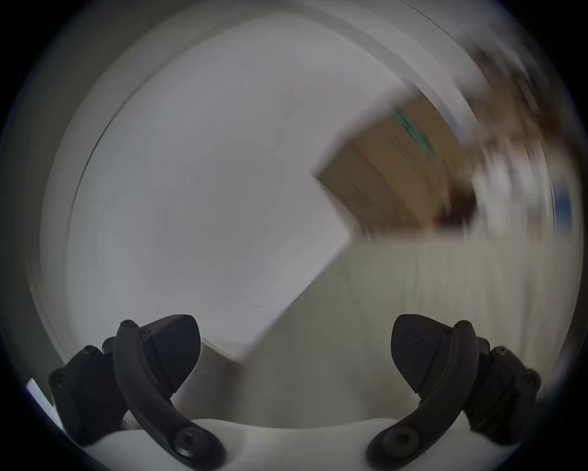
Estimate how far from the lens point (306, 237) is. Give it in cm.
113
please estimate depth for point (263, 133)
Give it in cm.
104
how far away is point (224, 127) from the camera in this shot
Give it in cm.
102
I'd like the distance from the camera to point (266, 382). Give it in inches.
26
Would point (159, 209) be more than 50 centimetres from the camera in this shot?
Yes
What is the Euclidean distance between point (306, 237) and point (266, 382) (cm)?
89
